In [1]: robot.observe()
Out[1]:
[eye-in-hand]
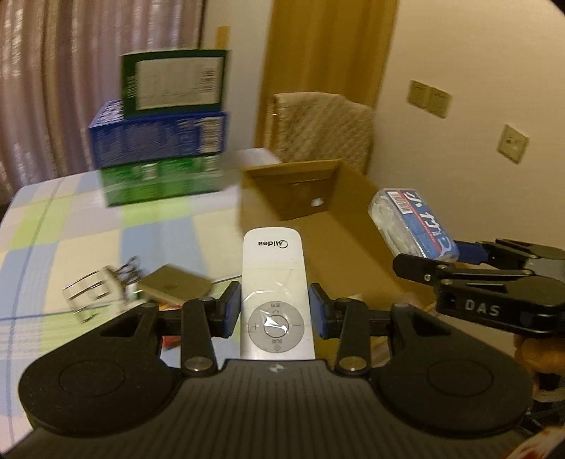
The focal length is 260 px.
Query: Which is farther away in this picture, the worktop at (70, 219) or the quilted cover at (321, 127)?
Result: The quilted cover.
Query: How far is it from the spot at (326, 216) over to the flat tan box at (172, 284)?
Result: Approximately 355 mm.
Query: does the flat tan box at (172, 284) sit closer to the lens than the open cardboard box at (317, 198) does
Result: Yes.
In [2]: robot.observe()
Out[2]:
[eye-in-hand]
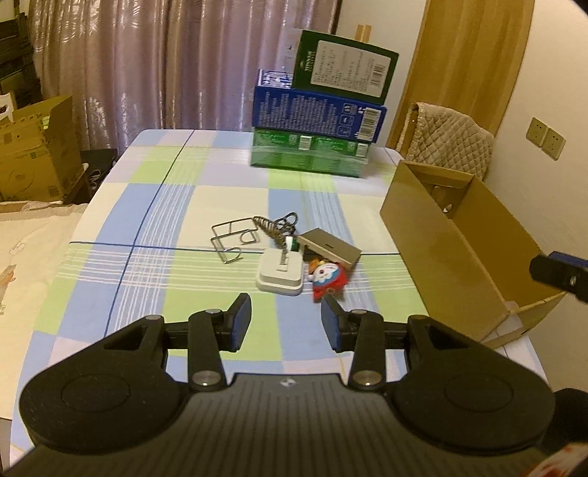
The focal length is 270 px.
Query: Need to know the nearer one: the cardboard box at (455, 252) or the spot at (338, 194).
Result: The cardboard box at (455, 252).
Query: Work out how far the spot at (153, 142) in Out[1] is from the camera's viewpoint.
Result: Approximately 454 mm.
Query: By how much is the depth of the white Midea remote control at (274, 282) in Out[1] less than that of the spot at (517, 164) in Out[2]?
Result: 585 mm.
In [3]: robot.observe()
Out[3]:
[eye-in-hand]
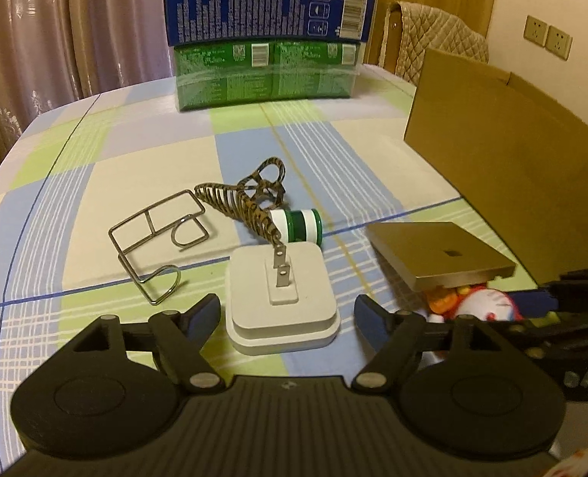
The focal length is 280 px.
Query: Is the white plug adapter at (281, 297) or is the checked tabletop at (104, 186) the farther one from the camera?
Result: The checked tabletop.
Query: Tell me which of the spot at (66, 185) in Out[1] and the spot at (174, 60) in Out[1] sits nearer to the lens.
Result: The spot at (174, 60) in Out[1].
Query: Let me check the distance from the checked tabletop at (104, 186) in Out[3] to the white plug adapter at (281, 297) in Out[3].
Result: Approximately 217 mm.
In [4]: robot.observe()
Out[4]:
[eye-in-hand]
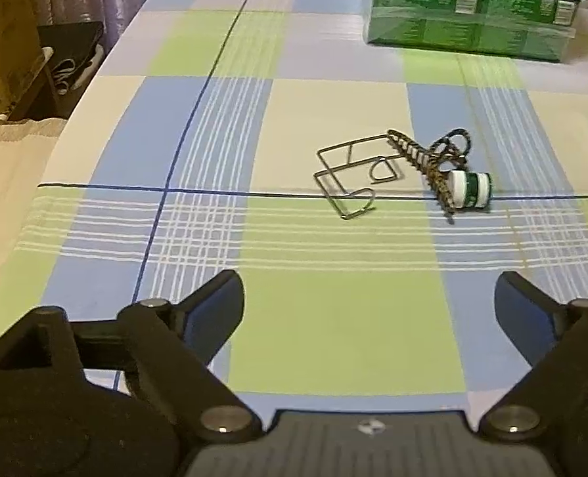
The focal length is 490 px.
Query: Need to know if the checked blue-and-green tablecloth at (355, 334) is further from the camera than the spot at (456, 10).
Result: No.
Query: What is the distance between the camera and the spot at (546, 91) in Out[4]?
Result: Approximately 503 mm.
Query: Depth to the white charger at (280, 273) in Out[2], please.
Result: Approximately 362 mm.
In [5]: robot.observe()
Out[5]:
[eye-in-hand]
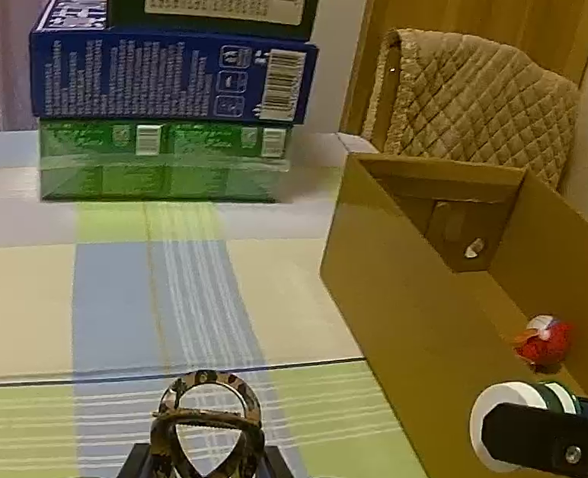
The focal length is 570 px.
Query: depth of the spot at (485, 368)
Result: Approximately 311 mm.
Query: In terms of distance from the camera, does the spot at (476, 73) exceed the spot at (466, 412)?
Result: Yes.
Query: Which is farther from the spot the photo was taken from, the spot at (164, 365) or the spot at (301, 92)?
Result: The spot at (301, 92).
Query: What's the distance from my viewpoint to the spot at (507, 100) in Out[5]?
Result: Approximately 880 mm.
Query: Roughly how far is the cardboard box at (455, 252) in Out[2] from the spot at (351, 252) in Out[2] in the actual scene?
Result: Approximately 158 mm.
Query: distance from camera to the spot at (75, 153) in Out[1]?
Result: Approximately 1120 mm.
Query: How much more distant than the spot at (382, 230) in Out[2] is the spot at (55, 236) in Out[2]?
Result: Approximately 175 mm.
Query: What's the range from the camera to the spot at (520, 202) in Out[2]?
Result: Approximately 744 mm.
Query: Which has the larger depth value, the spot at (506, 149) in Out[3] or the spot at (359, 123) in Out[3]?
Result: The spot at (359, 123) in Out[3].
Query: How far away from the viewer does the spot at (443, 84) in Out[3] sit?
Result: Approximately 236 mm.
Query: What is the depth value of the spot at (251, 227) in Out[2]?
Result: Approximately 457 mm.
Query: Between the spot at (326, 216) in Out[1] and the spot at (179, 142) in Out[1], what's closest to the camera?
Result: The spot at (179, 142) in Out[1].
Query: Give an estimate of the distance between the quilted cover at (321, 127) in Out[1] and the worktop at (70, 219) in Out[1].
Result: Approximately 752 mm.
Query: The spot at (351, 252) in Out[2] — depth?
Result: Approximately 415 mm.
